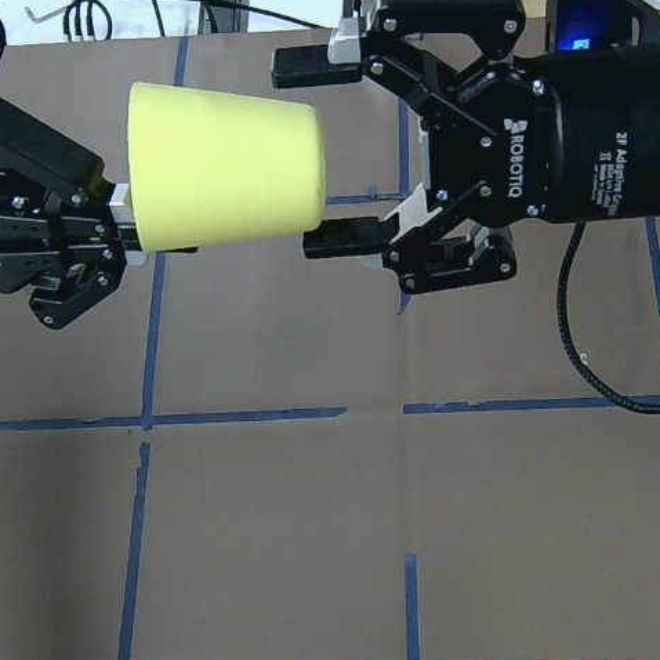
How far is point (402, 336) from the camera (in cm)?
91.6
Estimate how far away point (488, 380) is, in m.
0.894
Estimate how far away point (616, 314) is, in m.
0.911
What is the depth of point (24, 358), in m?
0.931
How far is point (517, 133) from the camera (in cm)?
42.1
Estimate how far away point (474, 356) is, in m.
0.903
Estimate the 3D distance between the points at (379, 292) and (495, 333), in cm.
12.1
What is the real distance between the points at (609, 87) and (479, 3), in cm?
6.5
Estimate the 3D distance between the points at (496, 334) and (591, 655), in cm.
30.5
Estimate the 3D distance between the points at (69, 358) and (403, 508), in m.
0.358
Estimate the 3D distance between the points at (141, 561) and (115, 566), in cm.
2.3
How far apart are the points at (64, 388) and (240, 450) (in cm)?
18.7
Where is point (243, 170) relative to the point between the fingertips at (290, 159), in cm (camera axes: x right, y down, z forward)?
-1.9, 0.9, -1.4
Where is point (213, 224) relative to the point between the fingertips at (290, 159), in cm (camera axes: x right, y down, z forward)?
-3.5, 3.0, -0.1
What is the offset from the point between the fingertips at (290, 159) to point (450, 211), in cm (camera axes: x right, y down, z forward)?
7.3, 2.3, 0.3
